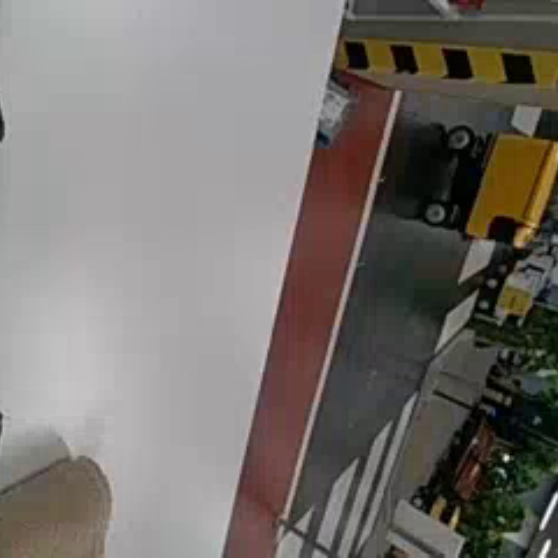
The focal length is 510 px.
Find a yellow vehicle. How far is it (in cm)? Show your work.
Position in the image: (510, 163)
Endpoints: (479, 235), (507, 135)
Apparent size = √((507 - 479)² + (235 - 135)²) = 104 px
True size ≈ 70.3 cm
Depth = focal length × true size / apparent size = 510 × 70.3 / 104 = 344.7 cm
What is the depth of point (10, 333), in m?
0.27
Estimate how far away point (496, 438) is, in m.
9.84
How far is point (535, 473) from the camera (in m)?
9.54
